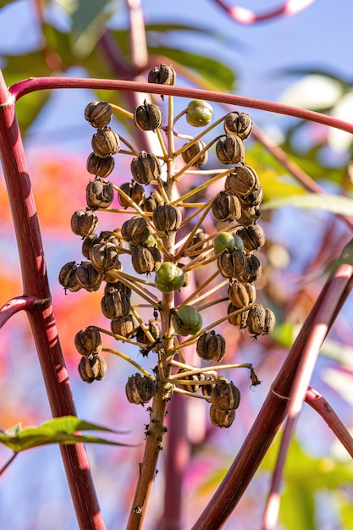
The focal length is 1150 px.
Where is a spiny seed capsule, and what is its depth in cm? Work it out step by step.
Position in the image: (146, 168)
Opposite edges: (145, 151), (145, 184)
Apparent size = 184 − 151 = 33 px
Actual size ≈ 1.8 cm
Depth = focal length × actual size / apparent size = 1150 × 1.8 / 33 = 62.7 cm
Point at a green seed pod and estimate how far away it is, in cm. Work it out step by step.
Position in the image: (186, 321)
Opposite edges: (174, 311), (198, 331)
Apparent size = √((198 − 174)² + (331 − 311)²) = 31 px
Actual size ≈ 1.7 cm
Depth = focal length × actual size / apparent size = 1150 × 1.7 / 31 = 63.1 cm
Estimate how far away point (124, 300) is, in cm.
63.6
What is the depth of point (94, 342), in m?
0.64
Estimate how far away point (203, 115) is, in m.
0.67
